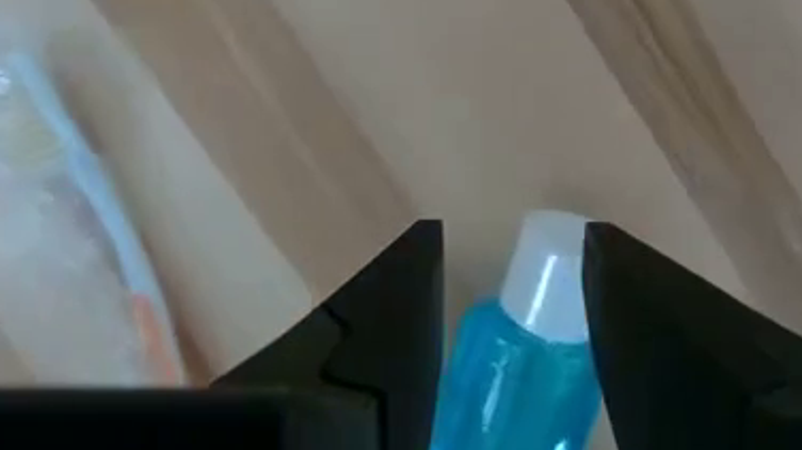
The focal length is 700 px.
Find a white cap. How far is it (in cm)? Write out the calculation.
Pixel: (540, 291)
Edge pixels: (543, 212), (543, 338)
Apparent size = 338 - 212 = 126 px
True size ≈ 2.7 cm
Distance = focal length × true size / apparent size = 700 × 2.7 / 126 = 15.0 cm
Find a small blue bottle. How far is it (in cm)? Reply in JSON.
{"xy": [517, 412], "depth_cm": 15.6}
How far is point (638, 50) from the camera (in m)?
0.145
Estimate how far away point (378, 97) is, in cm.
15.7
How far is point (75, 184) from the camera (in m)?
0.175
